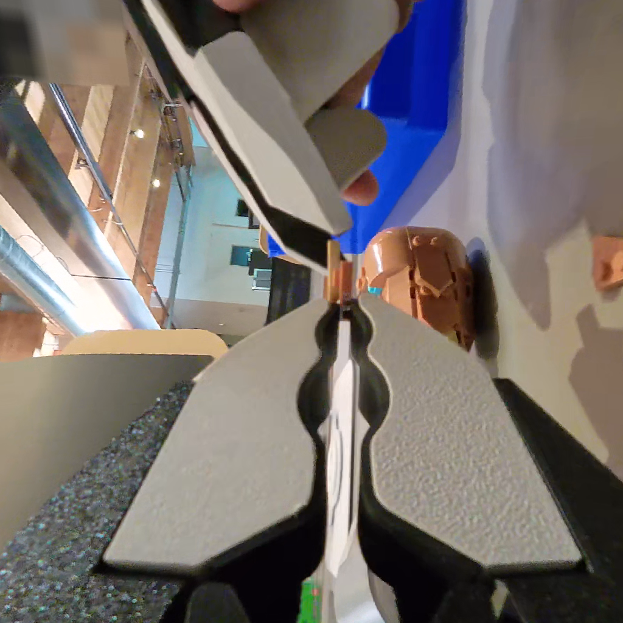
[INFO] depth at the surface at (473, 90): 246 mm.
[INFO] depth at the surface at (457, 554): 62 mm.
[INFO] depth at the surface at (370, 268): 214 mm.
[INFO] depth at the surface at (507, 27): 211 mm.
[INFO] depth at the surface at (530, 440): 78 mm.
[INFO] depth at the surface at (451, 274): 203 mm.
